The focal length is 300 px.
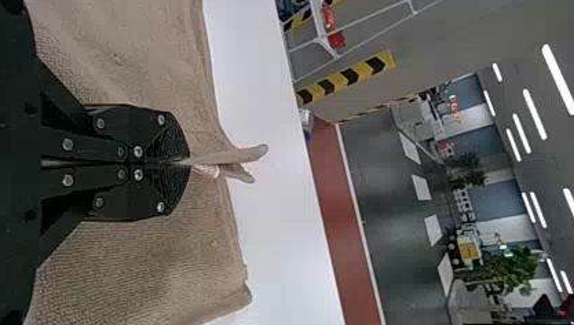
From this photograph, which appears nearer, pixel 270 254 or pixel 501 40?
pixel 270 254

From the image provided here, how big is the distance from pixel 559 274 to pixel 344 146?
11566mm

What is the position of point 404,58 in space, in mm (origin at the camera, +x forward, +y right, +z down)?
(1955, 774, -688)

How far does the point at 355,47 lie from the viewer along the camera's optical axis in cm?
202.6

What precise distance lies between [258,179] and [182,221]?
129 millimetres

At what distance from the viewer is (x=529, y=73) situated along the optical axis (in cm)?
635.6

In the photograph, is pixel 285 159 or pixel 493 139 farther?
pixel 493 139

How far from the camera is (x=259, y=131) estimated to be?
0.40 metres

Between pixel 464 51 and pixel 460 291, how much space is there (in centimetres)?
684.1

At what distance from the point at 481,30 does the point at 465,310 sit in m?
5.49

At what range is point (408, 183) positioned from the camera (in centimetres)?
572.0

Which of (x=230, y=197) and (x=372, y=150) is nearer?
(x=230, y=197)

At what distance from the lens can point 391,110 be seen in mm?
6529

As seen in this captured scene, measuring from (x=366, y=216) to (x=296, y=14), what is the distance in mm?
2078

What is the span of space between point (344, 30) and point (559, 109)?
560.1cm

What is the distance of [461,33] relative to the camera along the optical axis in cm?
180.2

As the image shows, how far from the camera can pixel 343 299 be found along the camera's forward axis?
2.21 m

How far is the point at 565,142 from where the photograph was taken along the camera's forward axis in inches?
223.23

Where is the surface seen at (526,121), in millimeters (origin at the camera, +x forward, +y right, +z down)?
(7732, 6327, -1072)

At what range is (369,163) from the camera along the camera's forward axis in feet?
12.71

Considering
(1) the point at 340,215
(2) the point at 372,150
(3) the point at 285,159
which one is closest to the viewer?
(3) the point at 285,159

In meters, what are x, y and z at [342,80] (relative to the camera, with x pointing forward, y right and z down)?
(2.167, 0.401, -0.596)

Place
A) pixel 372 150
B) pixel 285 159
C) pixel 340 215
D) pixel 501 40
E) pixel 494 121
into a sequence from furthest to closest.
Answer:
pixel 494 121
pixel 372 150
pixel 340 215
pixel 501 40
pixel 285 159
